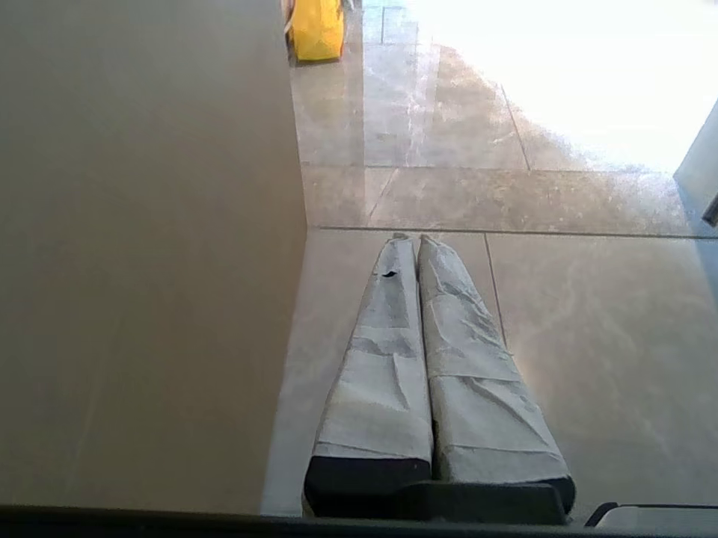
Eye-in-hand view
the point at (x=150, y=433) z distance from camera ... 0.4 metres
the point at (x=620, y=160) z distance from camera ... 1.3 metres
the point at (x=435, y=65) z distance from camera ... 1.7 metres
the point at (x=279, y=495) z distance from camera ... 0.7 metres
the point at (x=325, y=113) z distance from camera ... 1.5 metres
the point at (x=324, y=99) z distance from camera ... 1.6 metres
